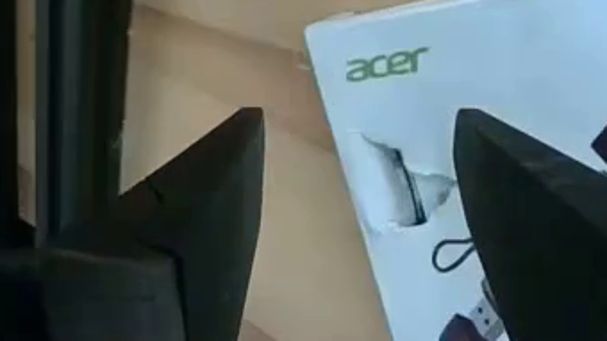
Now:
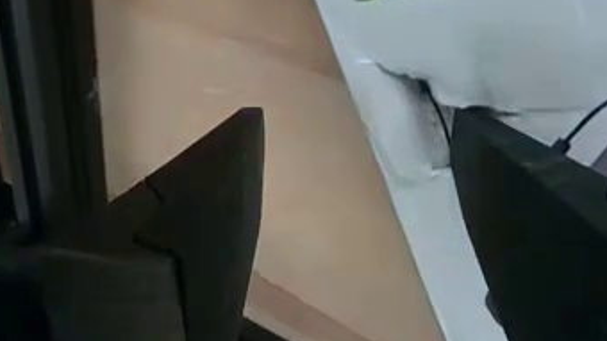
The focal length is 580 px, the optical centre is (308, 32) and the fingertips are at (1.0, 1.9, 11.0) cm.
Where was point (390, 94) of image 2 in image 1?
[370, 158]
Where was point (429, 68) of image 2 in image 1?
[401, 141]
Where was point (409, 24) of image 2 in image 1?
[389, 103]
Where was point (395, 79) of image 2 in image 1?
[375, 147]
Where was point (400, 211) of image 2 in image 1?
[372, 260]
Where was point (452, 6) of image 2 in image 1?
[422, 92]
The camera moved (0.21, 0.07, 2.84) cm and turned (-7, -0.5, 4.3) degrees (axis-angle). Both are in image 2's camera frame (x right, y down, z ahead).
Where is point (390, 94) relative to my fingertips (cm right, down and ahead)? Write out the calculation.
Match in image 1: (370, 158)
Lens distortion: small, but the parallax is too slight for a reliable depth
Depth by eye: about 10.9 cm
Right of the camera = (x - centre x) * depth / focal length = (390 - 308) * 10.9 / 580 = 1.5 cm
Down from the camera = (y - centre y) * depth / focal length = (94 - 32) * 10.9 / 580 = 1.2 cm
From the fingertips = (right, down, depth) - fingertips = (1.5, 1.2, 10.9) - (1.0, 1.9, 11.0) = (0.5, -0.7, -0.1) cm
Between the fingers? yes
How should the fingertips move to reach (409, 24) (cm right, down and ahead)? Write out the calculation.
Match in image 1: (389, 103)
Lens distortion: small
Corrected for the turn = (389, 103) rotated by (7, 0.5, -4.3) degrees = (396, 25)
Shift in x = 396 - 409 = -13 px
Pixels from centre = 396 - 308 = 88 px
Depth = (focal length * move right - pixels from centre * move ahead) / shift = (580 * 0.21 - 88 * 2.84) / (-13) = (121.8 - 249.92) / (-13) = -128.12 / (-13) = 9.9 cm
Right of the camera = (x - centre x) * depth / focal length = (409 - 308) * 9.9 / 580 = 1.7 cm
Down from the camera = (y - centre y) * depth / focal length = (24 - 32) * 9.9 / 580 = -0.1 cm
From the fingertips = (right, down, depth) - fingertips = (1.7, -0.1, 9.9) - (1.0, 1.9, 11.0) = (0.7, -2.0, -1.1) cm
Between the fingers? no
